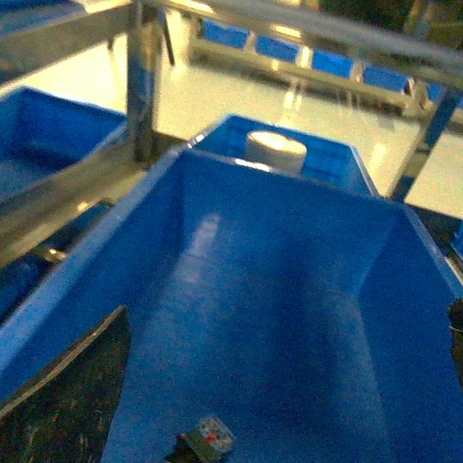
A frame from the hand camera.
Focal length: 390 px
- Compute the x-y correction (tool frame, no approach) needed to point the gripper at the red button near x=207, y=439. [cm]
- Lining the jaws up with the red button near x=207, y=439 requires a translation of 4.6 centimetres left and 24.9 centimetres down.
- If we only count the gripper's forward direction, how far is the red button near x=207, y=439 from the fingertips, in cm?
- Along the gripper's pointing direction, the red button near x=207, y=439 lies ahead of the fingertips by 12.6 centimetres.
